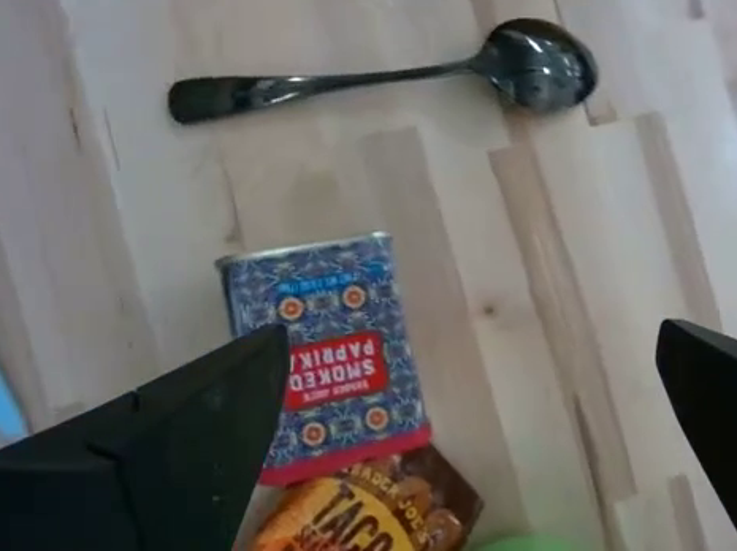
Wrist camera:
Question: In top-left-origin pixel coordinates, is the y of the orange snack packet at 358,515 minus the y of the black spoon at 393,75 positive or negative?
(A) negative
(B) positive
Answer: (B) positive

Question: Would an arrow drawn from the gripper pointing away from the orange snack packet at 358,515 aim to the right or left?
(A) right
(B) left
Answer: (A) right

